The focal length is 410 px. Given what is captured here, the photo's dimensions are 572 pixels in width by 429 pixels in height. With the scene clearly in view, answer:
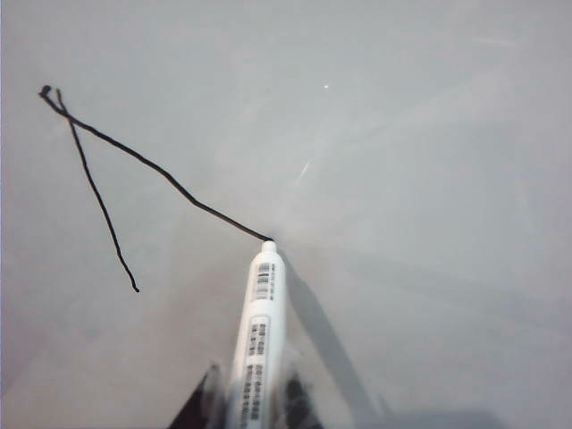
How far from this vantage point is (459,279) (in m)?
0.179

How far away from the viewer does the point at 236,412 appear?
95 mm
